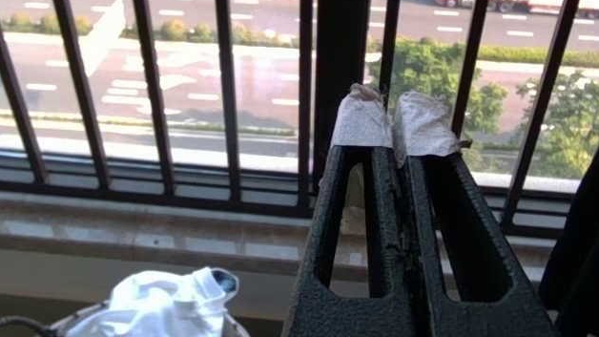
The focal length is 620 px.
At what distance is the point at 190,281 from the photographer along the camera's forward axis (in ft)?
3.161

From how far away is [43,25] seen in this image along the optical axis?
1015 mm

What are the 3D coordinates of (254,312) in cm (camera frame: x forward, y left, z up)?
(127.4, 8.8, -28.2)

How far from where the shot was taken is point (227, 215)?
1.206 m

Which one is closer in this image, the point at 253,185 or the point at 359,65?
the point at 359,65

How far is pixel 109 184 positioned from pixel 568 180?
85.0cm

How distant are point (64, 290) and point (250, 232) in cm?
42.0

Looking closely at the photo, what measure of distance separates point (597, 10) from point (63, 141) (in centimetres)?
95.5

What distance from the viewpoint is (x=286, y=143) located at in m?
1.160

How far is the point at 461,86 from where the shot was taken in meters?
0.972

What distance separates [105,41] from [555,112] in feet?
2.461

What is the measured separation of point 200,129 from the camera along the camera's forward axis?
1.141 meters

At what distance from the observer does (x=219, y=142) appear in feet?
3.796

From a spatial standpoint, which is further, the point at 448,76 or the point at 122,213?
the point at 122,213

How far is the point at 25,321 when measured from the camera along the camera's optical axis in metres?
0.943

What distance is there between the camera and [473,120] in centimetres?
104.4

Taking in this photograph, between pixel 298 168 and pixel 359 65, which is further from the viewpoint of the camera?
pixel 298 168

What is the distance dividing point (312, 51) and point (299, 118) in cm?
13.7

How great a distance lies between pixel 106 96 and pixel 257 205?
0.329 metres

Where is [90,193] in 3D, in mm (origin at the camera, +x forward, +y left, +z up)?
(1204, 391, -42)

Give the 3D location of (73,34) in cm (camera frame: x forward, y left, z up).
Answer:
(100.3, 35.7, 21.6)
